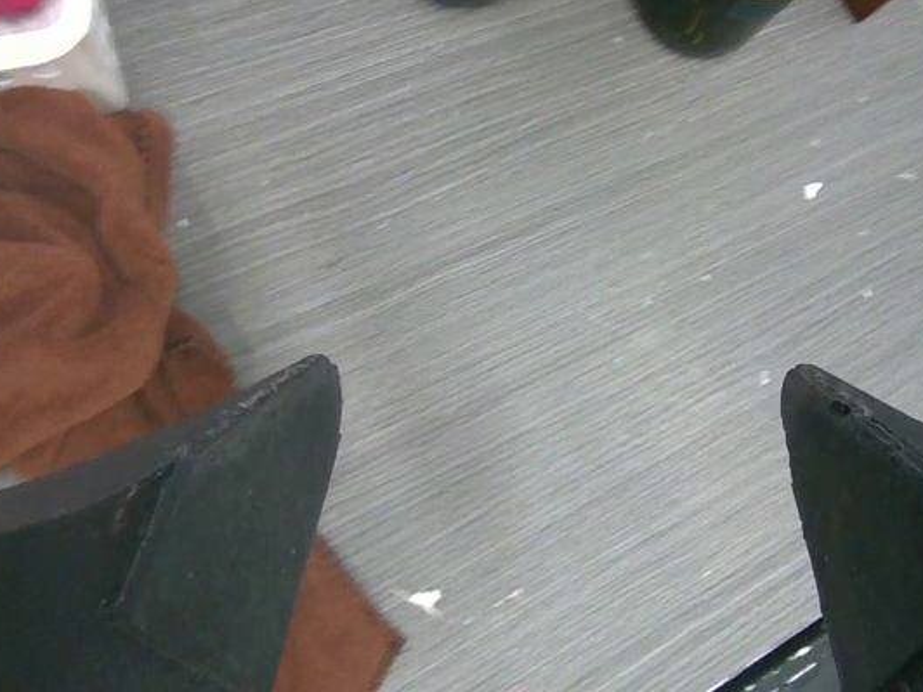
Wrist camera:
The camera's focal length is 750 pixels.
(1) Which direction, right or left, takes the gripper farther from the brown cloth at column 21, row 354?
(A) left
(B) right
Solution: (B) right
(2) With a forward move of 20 mm, do the fingertips end up beyond where they'd be level with the brown cloth at column 21, row 354?
(A) No
(B) Yes
Solution: (A) No
